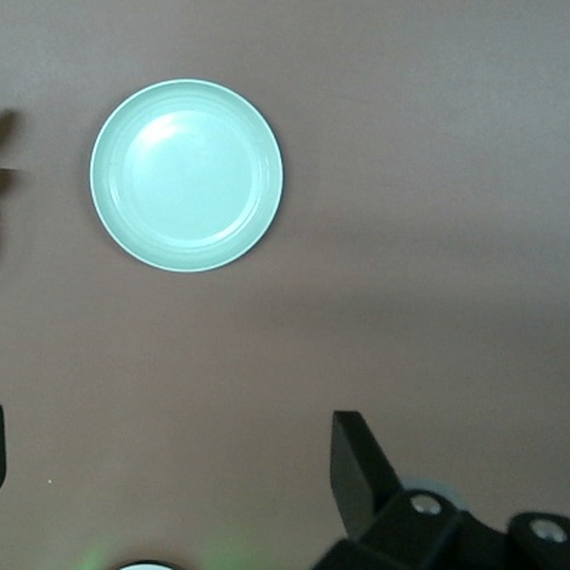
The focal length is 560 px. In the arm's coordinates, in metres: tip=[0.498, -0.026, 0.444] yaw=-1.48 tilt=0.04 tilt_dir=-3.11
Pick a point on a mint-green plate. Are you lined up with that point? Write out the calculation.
Mint-green plate: pixel (187, 177)
Spot straight below the gripper: (195, 236)
Offset right in the picture ≈ -0.007 m
Offset up in the picture ≈ 0.064 m
Picture right, in the arm's axes = (cos(yaw), sin(yaw)) = (cos(-1.48), sin(-1.48)) = (0.091, -0.996)
Picture up, in the arm's axes = (-sin(yaw), cos(yaw)) = (0.996, 0.091)
Move = offset right × picture right + offset up × picture up = -0.007 × (0.091, -0.996) + 0.064 × (0.996, 0.091) = (0.063, 0.013) m
Target = tip + move = (0.498, -0.026) + (0.063, 0.013) = (0.561, -0.013) m
Length of the move = √(0.063² + 0.013²) = 0.064 m
Lined up (within 0.02 m)? 0.064 ≥ 0.02, so no
